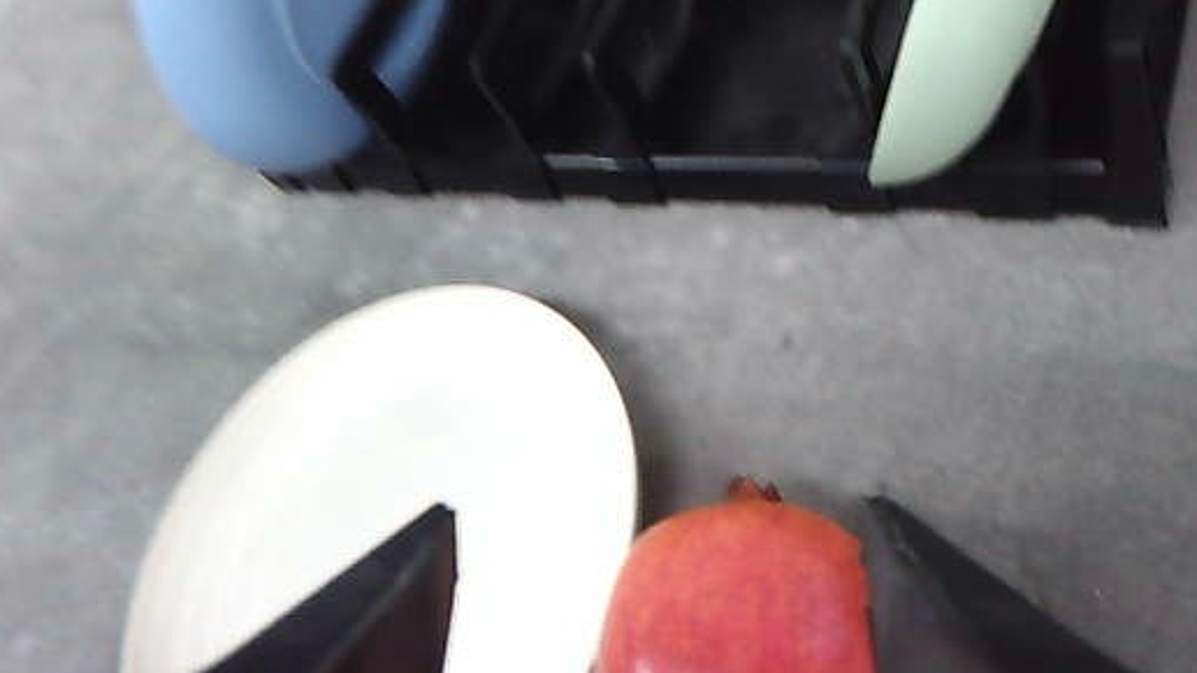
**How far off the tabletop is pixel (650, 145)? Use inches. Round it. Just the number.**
1

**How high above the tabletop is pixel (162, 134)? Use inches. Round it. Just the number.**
0

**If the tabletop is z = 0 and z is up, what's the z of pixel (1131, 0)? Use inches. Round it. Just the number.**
3

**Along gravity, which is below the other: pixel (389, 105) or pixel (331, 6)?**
pixel (389, 105)

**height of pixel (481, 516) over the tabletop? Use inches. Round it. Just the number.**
0

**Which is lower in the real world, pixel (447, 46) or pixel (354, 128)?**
pixel (447, 46)

